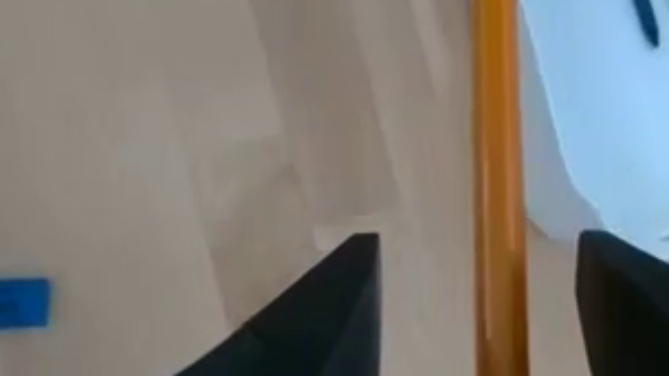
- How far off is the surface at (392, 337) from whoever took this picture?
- 35.3 cm
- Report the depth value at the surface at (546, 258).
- 37.4 cm
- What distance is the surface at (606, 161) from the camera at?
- 38.2 cm
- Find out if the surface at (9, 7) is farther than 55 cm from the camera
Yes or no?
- no
